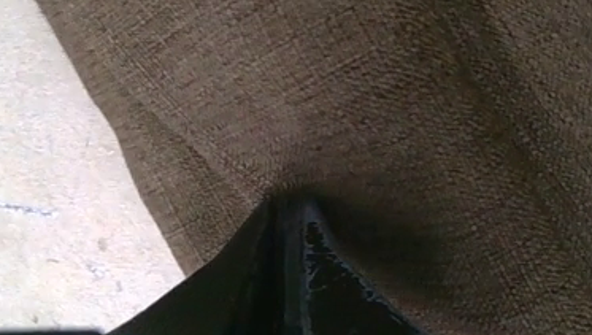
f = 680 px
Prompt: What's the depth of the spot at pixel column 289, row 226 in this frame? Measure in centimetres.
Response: Estimated at 13.0 centimetres.

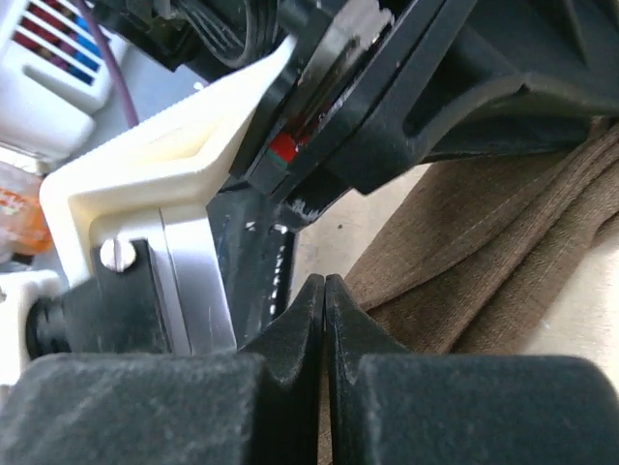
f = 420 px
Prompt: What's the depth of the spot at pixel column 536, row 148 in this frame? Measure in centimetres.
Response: Estimated at 14.7 centimetres.

